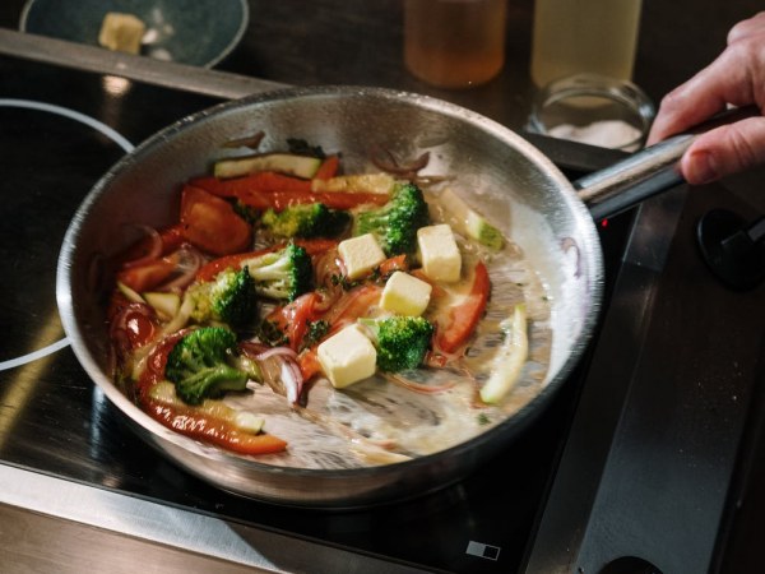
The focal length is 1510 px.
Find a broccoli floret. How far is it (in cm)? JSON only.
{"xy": [306, 221], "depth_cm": 80.1}
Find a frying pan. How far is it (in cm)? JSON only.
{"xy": [352, 133], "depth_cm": 83.5}
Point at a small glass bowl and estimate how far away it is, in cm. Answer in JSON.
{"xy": [593, 111], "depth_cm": 93.0}
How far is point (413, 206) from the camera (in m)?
0.793
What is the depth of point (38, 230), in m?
0.829
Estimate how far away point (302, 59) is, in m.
1.010
